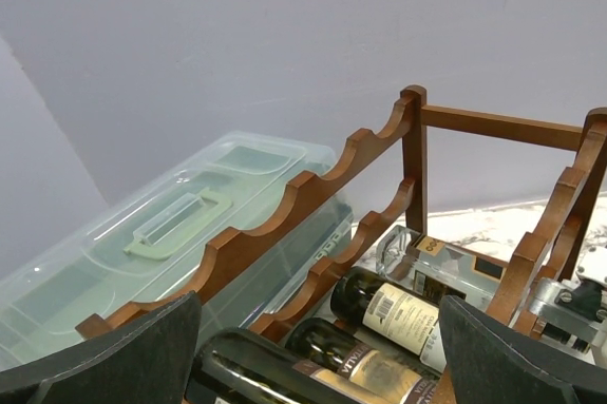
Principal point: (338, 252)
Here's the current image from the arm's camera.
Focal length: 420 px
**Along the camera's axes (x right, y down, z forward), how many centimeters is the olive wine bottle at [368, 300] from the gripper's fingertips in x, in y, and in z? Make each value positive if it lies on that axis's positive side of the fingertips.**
(4.4, 3.9, 34.6)

